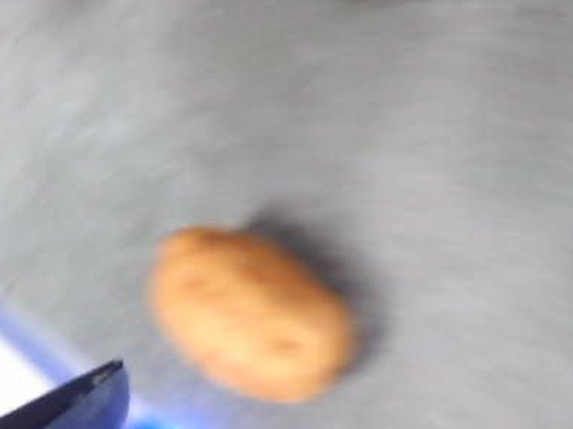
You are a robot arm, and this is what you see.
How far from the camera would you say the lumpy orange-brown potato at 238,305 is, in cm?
Its depth is about 27.4 cm.
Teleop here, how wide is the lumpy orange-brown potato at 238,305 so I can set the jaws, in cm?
Just about 6.2 cm.
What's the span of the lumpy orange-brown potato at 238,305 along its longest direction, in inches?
Roughly 3.9 in.
